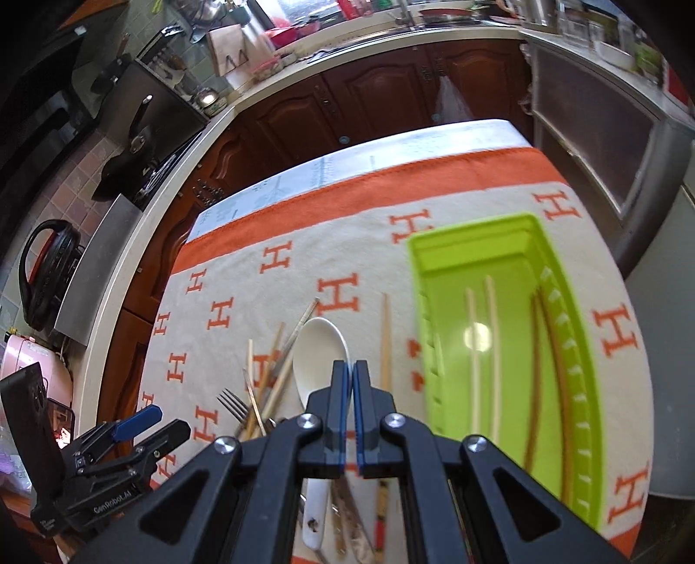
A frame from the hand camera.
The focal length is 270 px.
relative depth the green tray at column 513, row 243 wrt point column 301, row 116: -60.0 centimeters
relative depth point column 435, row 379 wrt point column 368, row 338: -6.5 centimeters
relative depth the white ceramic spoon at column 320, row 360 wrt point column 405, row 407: -4.4 centimeters
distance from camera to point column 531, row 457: 13.4 centimeters
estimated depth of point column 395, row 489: 16.5 centimeters
